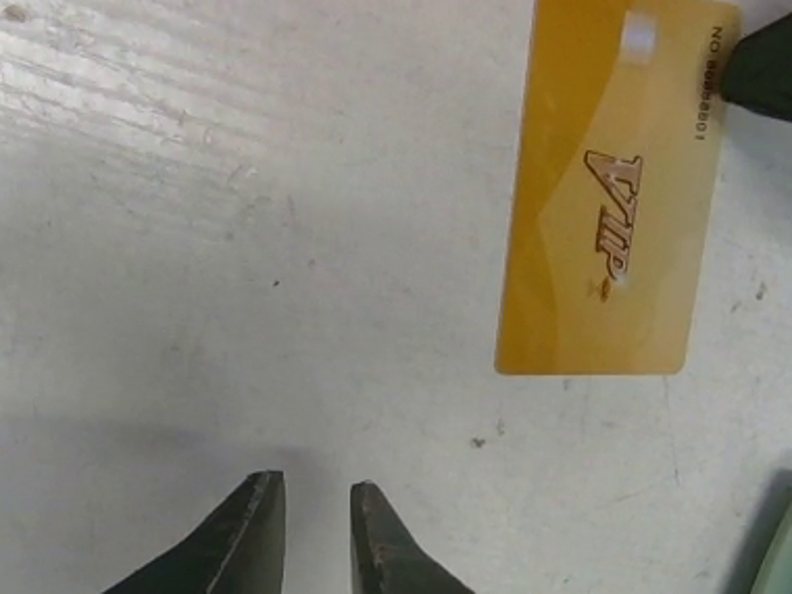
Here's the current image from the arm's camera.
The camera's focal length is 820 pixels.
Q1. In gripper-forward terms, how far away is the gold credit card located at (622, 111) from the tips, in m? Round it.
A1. 0.08 meters

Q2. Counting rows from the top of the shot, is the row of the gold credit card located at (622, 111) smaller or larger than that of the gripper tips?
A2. Smaller

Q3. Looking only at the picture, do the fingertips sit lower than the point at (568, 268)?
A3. Yes

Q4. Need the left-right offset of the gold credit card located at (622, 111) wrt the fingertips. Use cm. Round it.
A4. Right by 7 centimeters

